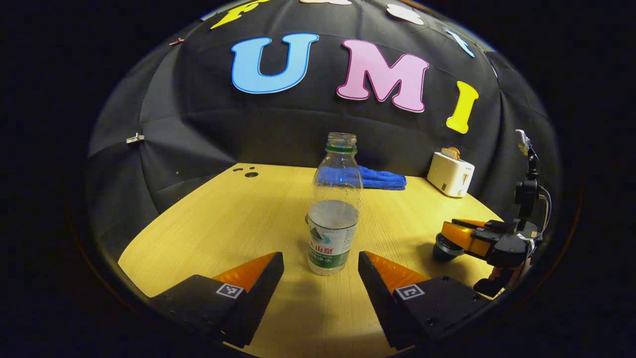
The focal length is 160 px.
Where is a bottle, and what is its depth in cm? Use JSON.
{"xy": [336, 193], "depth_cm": 15.7}
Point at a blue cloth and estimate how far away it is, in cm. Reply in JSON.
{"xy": [387, 180], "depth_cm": 55.3}
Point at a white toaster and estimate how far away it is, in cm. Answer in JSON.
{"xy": [451, 172], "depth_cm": 48.2}
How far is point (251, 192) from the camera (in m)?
0.453
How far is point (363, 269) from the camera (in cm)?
12.8
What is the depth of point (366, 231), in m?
0.327
